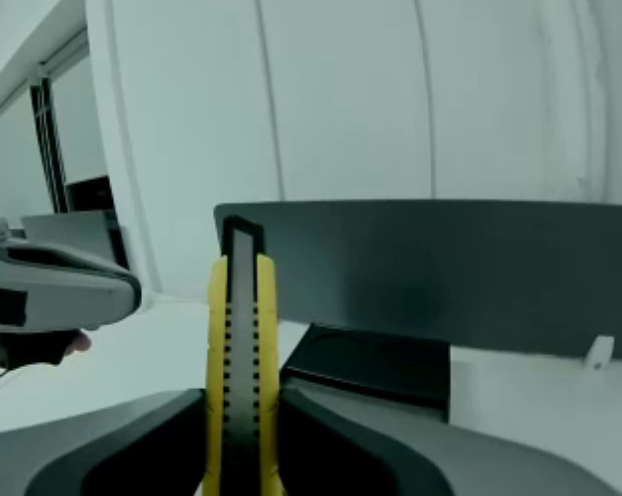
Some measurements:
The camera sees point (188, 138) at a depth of 67.5 centimetres.
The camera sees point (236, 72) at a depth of 58.5 centimetres.
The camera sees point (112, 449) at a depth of 5.4 centimetres.
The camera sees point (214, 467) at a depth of 9.5 centimetres.
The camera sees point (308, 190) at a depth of 62.6 centimetres.
